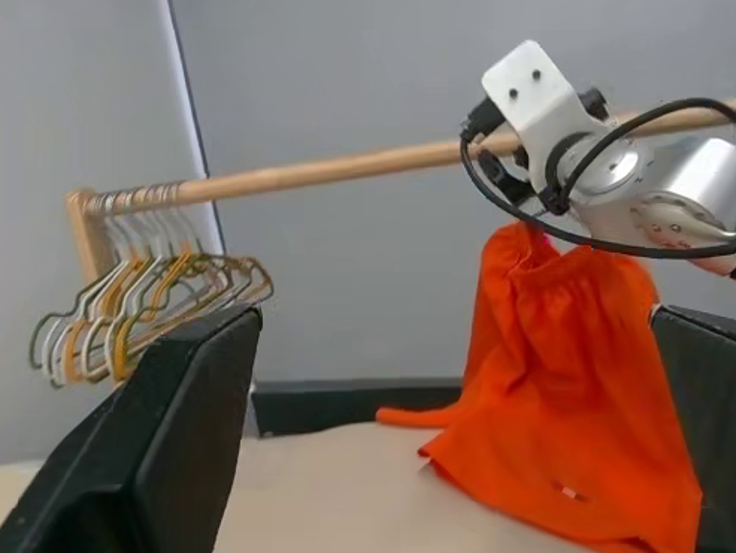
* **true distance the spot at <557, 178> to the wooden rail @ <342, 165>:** 13.9 inches
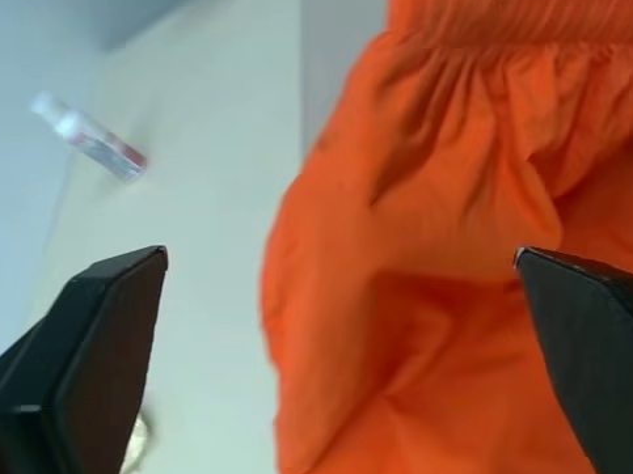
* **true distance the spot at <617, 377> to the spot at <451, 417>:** 6.3 inches
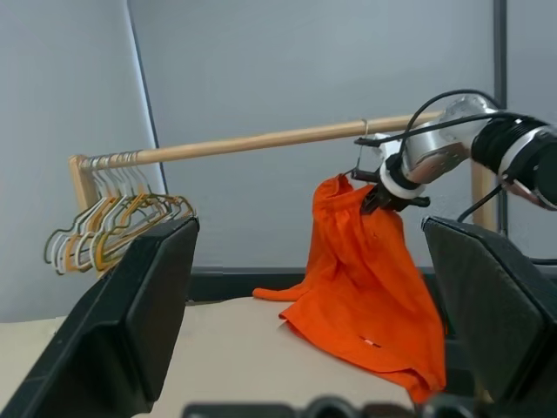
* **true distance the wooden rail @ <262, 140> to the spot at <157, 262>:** 23.1 inches
